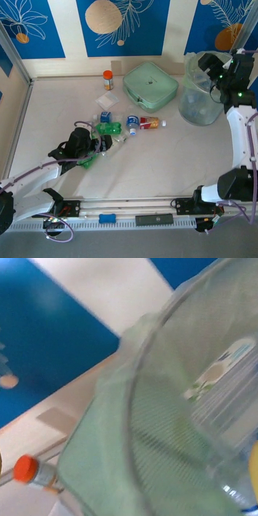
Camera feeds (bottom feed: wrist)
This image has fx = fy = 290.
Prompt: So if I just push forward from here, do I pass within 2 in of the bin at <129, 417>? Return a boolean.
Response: false

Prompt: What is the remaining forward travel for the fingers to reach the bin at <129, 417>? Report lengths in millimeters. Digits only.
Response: 108

